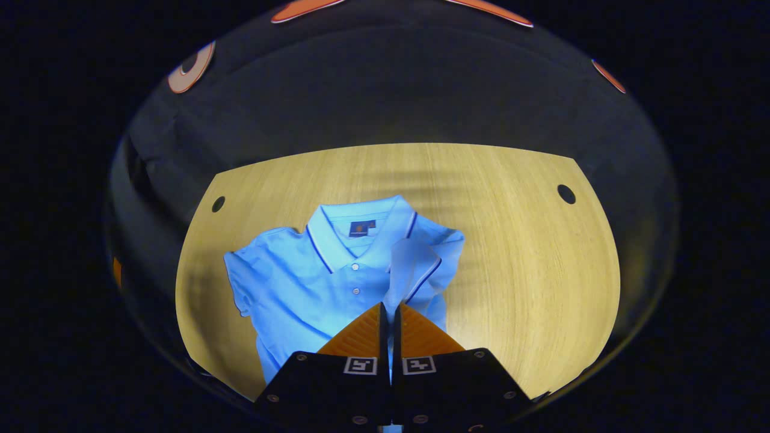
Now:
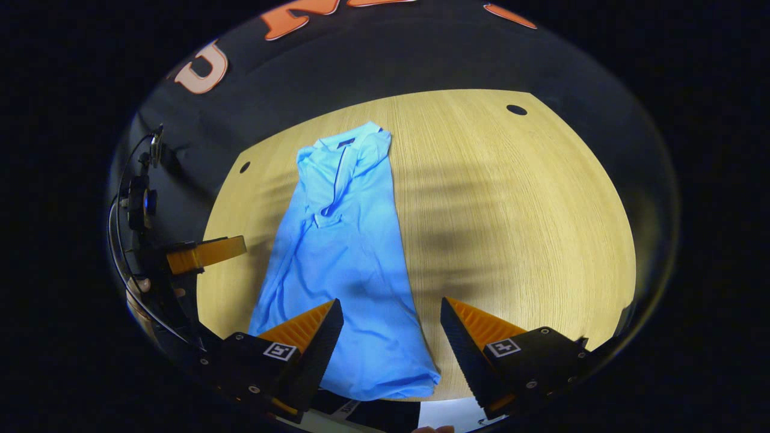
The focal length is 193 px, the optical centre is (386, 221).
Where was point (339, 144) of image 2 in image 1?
[353, 226]
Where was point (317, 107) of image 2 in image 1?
[322, 139]
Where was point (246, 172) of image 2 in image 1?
[221, 213]
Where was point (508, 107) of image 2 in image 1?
[558, 188]
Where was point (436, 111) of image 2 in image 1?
[486, 188]
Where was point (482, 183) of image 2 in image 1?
[526, 317]
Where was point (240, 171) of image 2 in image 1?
[213, 208]
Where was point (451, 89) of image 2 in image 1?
[497, 146]
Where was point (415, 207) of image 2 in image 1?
hidden
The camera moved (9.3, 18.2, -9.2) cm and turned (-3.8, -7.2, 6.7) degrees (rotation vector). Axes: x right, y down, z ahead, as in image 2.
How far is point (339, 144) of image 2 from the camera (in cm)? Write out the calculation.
In image 1: (353, 226)
Lens distortion: too large to triangulate
Depth ≈ 39.5 cm
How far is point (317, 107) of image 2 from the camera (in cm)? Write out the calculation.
In image 1: (322, 139)
Lens distortion: too large to triangulate
Depth ≈ 48.1 cm
